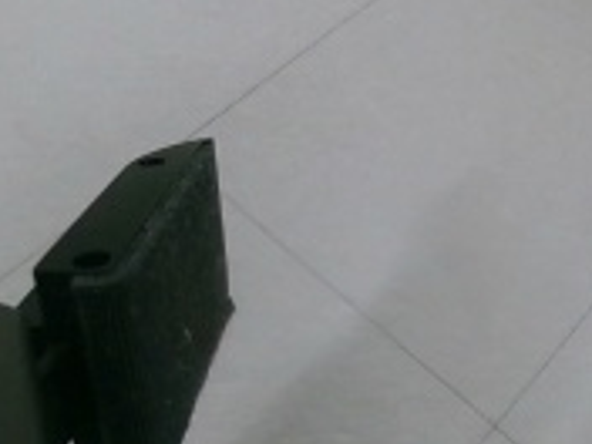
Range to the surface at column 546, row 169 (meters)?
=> 0.164 meters.
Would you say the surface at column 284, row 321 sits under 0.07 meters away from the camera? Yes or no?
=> No.
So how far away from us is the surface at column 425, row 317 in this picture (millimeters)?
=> 146 millimeters.
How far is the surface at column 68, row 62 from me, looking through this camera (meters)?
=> 0.185 meters.
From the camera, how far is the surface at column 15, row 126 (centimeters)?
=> 17.5 centimeters.
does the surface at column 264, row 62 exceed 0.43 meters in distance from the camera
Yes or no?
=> No.
